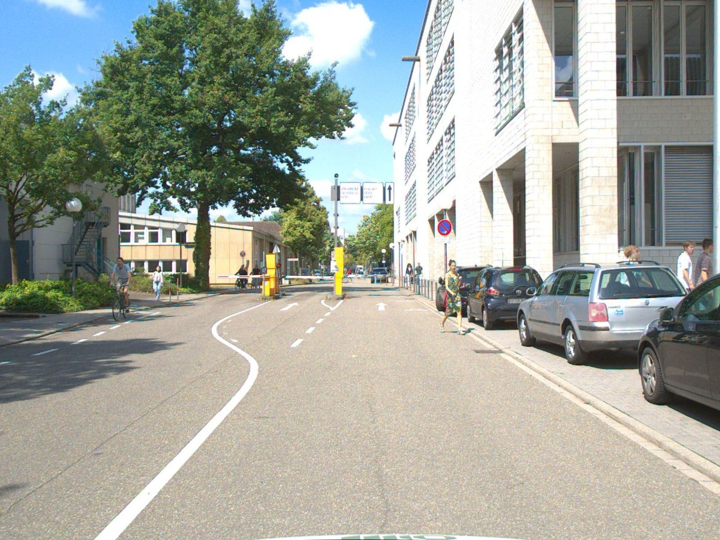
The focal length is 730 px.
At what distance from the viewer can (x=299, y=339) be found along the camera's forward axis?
50.6 ft

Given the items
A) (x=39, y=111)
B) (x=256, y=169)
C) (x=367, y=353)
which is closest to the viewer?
(x=367, y=353)

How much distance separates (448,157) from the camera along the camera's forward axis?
4124 centimetres

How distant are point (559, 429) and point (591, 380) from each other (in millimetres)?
3036

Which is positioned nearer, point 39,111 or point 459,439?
point 459,439

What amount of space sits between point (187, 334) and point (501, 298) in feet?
24.6

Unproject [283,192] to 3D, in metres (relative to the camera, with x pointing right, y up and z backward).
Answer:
(-5.38, 5.20, -50.90)

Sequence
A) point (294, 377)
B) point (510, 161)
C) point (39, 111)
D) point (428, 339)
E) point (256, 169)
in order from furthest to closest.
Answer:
1. point (256, 169)
2. point (39, 111)
3. point (510, 161)
4. point (428, 339)
5. point (294, 377)

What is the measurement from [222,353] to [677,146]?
50.7 feet

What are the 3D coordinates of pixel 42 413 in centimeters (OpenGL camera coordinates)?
(-338, -145, -774)

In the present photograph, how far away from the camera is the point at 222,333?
17140 millimetres

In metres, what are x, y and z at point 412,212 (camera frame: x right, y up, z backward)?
(5.08, 5.29, -69.83)

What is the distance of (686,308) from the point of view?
746 cm

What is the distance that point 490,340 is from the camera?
15163mm

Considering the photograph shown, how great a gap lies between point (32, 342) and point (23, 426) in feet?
32.2

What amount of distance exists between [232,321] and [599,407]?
14.6 metres

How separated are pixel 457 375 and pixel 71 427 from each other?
213 inches

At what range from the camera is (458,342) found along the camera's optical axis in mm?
14979

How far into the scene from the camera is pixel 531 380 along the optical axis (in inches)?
394

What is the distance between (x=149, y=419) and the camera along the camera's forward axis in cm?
728

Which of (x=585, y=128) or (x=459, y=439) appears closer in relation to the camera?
(x=459, y=439)

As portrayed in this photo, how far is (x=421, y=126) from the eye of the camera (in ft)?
194
